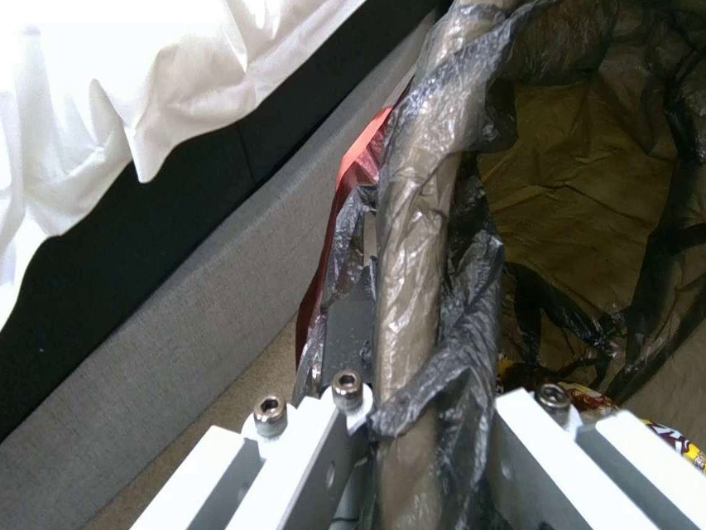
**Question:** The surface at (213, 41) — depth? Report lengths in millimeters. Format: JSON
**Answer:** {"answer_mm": 362}

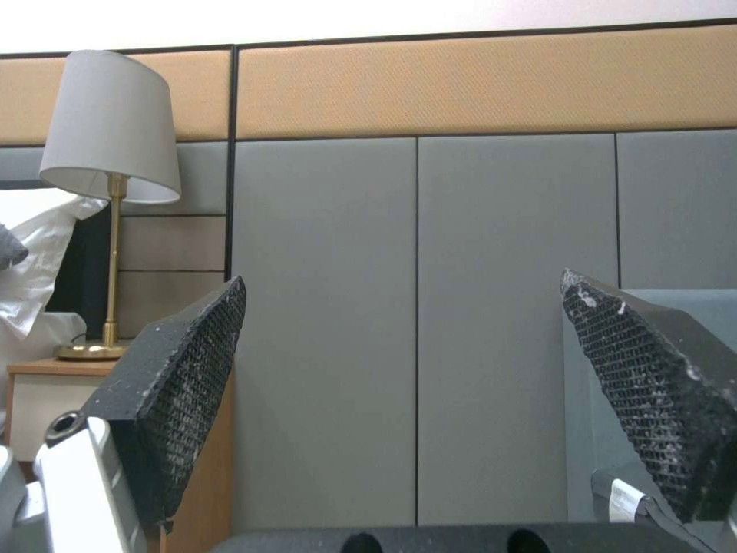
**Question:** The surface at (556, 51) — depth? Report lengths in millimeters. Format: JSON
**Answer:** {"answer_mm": 944}

